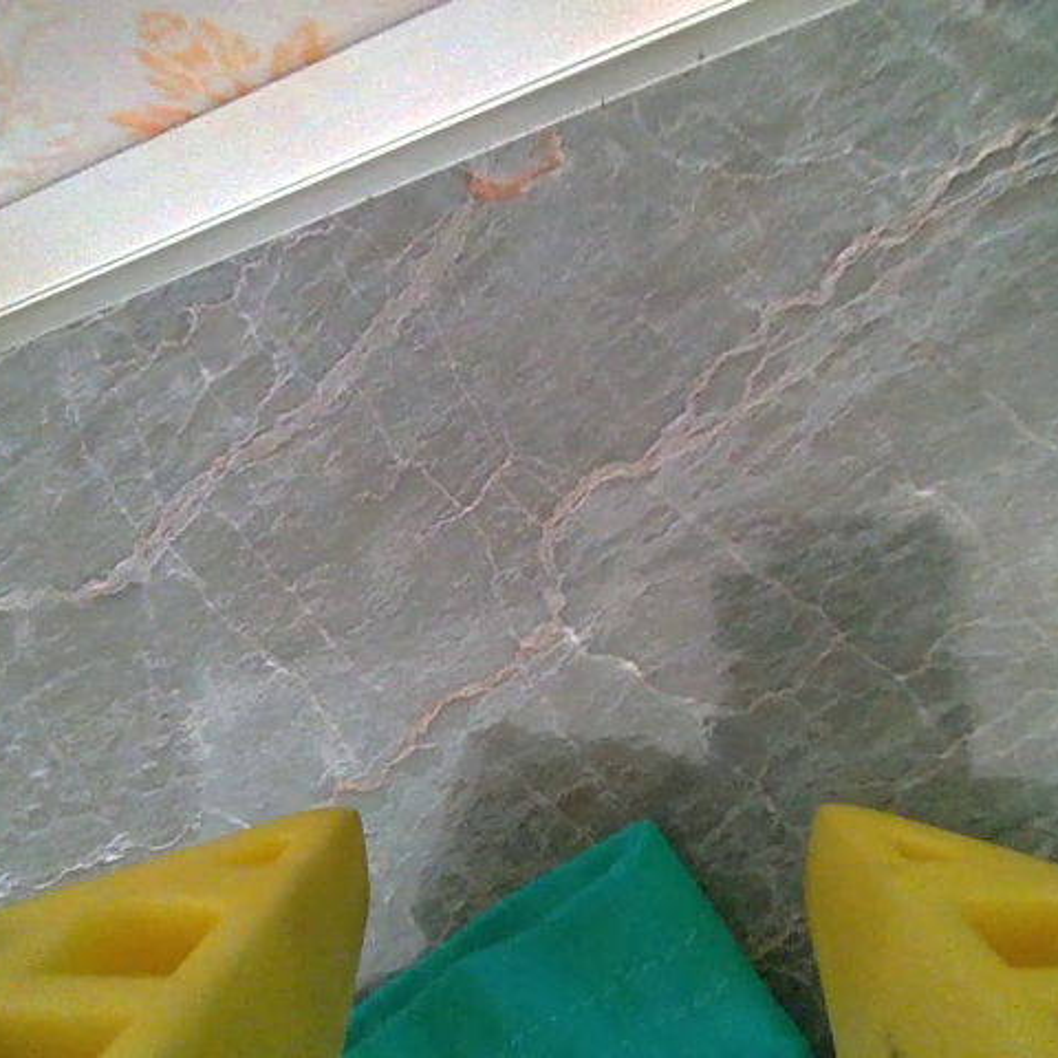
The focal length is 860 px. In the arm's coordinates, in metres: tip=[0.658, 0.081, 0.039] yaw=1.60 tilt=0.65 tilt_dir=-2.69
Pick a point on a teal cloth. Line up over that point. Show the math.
Teal cloth: at (609, 957)
Going straight down, the gripper lands at: (610, 826)
Error right in the image ~ 0.001 m
Error up in the image ~ -0.014 m
Image right, in the arm's axes = (cos(yaw), sin(yaw)) = (cos(1.60), sin(1.60)) = (-0.029, 1.000)
Image up, in the arm's axes = (-sin(yaw), cos(yaw)) = (-1.000, -0.029)
Move = error right * image right + error up * image up = 0.001 * (-0.029, 1.000) + (-0.014) * (-1.000, -0.029) = (0.014, 0.001) m
New position = tip + move = (0.658, 0.081) + (0.014, 0.001) = (0.672, 0.082) m
Length of the move = sqrt(0.014**2 + 0.001**2) = 0.014 m
Lined up to begin with (within 0.02 m)? 0.014 < 0.02, so yes
